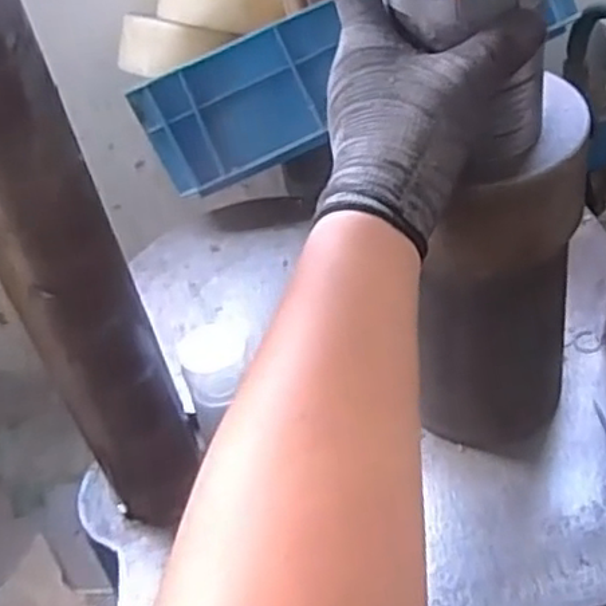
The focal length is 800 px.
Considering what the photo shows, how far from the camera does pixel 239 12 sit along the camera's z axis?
84.3cm

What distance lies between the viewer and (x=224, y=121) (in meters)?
0.773

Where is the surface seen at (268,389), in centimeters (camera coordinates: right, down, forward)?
(-1.1, 3.0, 30.6)

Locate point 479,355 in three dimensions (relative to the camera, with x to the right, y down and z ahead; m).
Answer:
(0.121, 0.036, 0.545)

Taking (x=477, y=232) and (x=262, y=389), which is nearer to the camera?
(x=262, y=389)

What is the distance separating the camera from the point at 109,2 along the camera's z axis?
970 mm

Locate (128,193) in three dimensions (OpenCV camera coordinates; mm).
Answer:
(-229, -151, 1125)

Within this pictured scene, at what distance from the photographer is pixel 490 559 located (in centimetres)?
55.1

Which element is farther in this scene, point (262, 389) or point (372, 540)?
point (262, 389)

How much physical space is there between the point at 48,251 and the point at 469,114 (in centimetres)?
23.4

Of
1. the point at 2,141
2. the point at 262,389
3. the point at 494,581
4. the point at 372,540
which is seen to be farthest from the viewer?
the point at 494,581

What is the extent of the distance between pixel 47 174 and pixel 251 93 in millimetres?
373

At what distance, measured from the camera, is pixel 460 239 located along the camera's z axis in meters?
0.452

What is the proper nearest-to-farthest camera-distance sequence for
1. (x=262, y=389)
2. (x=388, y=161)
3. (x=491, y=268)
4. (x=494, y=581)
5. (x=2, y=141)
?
(x=262, y=389) → (x=388, y=161) → (x=2, y=141) → (x=491, y=268) → (x=494, y=581)

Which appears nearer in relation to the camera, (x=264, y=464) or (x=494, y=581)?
(x=264, y=464)

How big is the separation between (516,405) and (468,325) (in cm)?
11.8

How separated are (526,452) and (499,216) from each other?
0.233 metres

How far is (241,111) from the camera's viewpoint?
772mm

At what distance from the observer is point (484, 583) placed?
0.540 metres

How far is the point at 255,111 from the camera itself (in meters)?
0.774

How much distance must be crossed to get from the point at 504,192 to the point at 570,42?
55.4cm

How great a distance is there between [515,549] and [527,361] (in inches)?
4.92

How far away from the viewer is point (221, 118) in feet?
2.532
